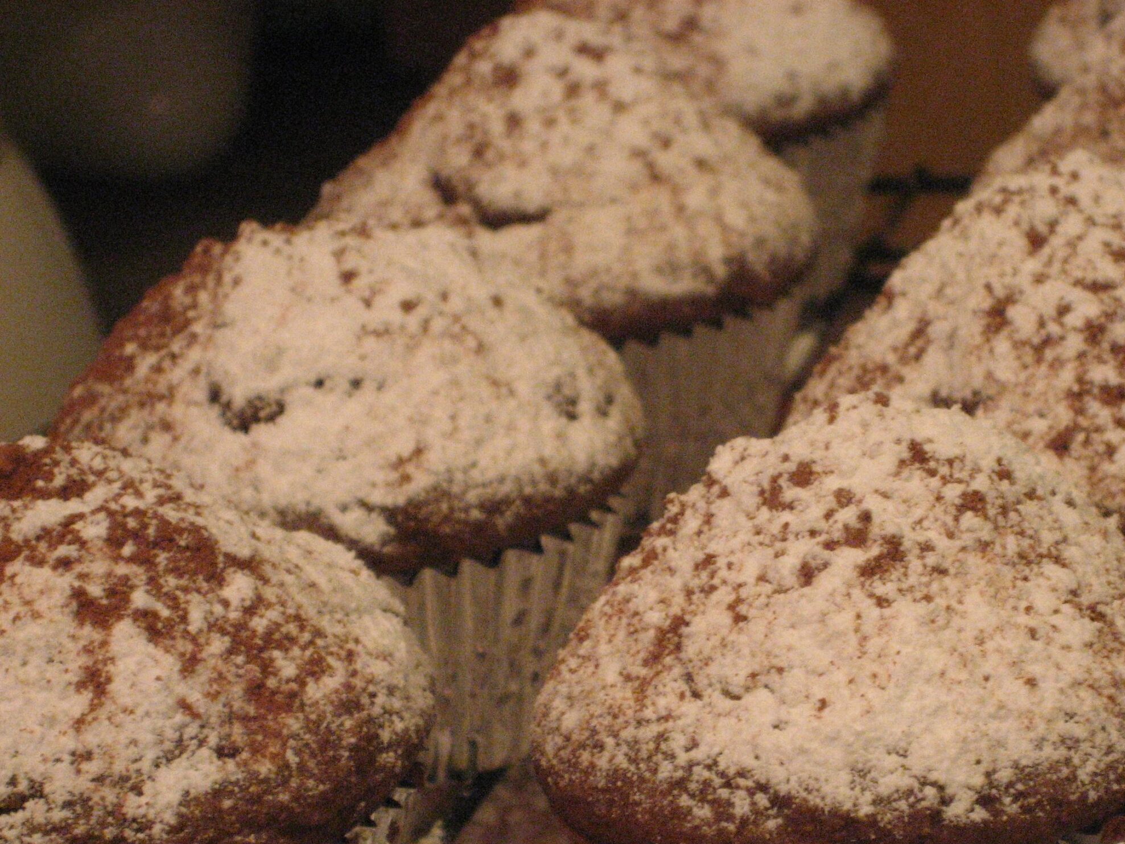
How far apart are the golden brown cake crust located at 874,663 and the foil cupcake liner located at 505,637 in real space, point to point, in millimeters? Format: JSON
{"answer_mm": 89}
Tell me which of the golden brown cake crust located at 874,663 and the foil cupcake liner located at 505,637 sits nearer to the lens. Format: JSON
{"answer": "golden brown cake crust"}
